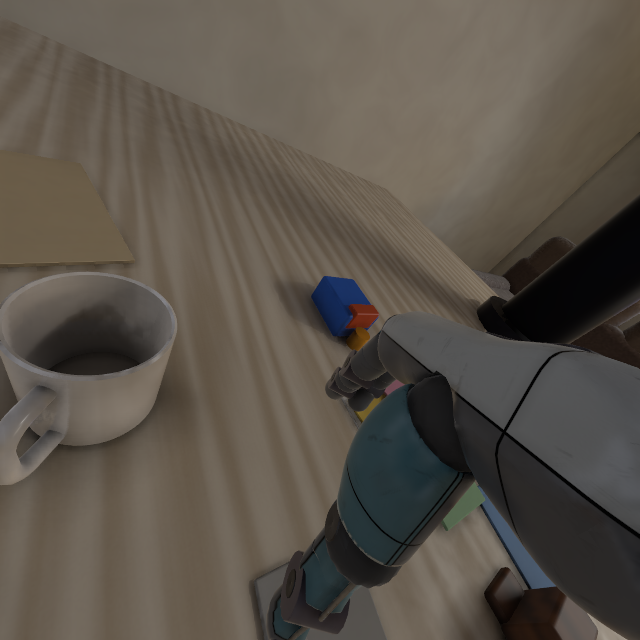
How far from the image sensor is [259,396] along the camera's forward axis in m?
0.309

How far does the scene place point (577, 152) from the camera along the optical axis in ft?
10.220

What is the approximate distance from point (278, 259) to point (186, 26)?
1.433 meters

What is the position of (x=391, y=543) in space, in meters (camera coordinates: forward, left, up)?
(0.092, -0.023, -0.072)

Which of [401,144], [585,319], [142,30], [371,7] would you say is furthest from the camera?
[401,144]

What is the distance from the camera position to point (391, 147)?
82.40 inches

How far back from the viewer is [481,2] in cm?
162.2

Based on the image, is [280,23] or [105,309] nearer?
[105,309]

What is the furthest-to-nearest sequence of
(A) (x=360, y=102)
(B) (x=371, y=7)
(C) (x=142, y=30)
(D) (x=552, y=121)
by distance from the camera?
(D) (x=552, y=121) → (A) (x=360, y=102) → (B) (x=371, y=7) → (C) (x=142, y=30)

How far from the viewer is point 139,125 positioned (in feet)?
2.016

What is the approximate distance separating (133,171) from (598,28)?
11.049ft

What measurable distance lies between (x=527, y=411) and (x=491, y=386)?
0.011 metres

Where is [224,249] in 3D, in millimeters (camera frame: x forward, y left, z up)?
(459, 153, 113)

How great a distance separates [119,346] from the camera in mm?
256

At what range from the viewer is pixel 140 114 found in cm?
65.5

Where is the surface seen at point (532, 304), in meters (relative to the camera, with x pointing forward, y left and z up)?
(0.739, -0.550, 0.040)

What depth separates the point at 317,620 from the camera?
4.48 inches

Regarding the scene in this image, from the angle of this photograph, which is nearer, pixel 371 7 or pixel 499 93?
pixel 371 7

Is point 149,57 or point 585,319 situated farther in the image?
point 149,57

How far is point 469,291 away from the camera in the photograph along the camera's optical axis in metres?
0.965

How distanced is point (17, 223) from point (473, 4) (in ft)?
7.996

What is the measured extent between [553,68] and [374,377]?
3.262 m

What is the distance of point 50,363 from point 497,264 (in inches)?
207.79
